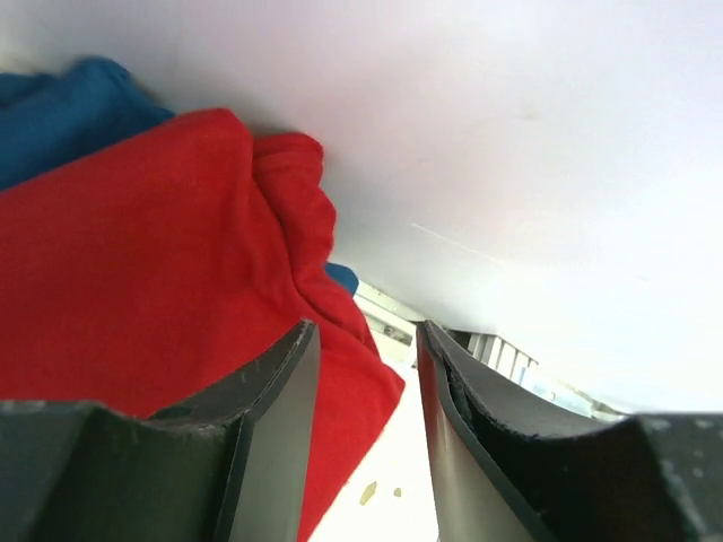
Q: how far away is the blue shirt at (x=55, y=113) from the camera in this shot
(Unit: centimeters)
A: 18 cm
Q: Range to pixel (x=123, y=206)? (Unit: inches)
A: 6 in
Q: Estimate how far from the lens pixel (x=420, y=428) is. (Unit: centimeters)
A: 37 cm
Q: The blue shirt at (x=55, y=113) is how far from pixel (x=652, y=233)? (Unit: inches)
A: 10 in
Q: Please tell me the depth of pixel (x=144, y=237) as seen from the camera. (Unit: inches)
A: 7 in
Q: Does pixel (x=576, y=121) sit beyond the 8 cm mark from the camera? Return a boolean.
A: True
